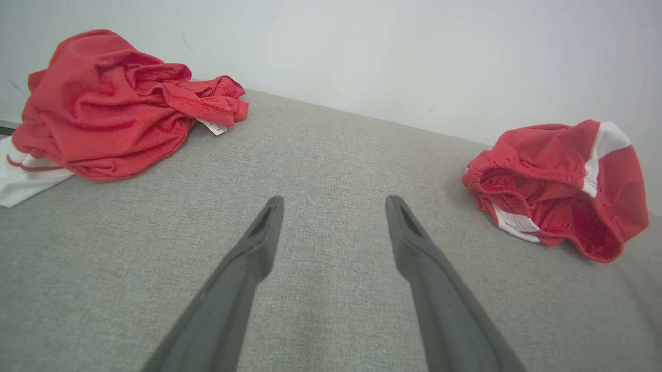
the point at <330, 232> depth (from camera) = 22 cm
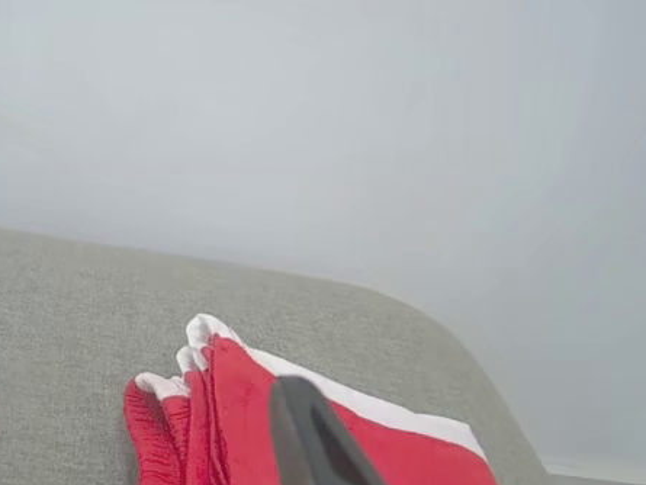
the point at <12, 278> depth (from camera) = 33 cm
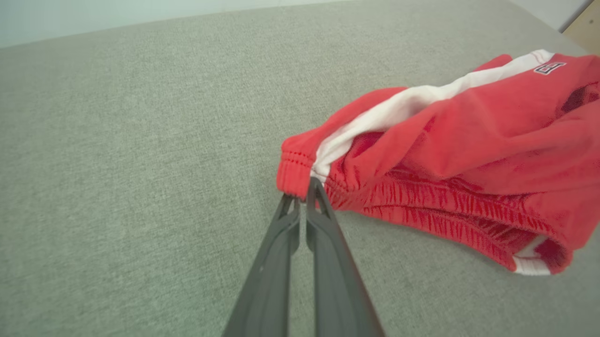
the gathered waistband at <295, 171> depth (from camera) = 10 cm
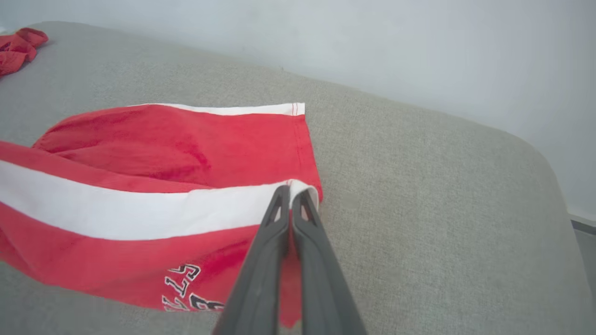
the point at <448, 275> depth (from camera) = 22 cm
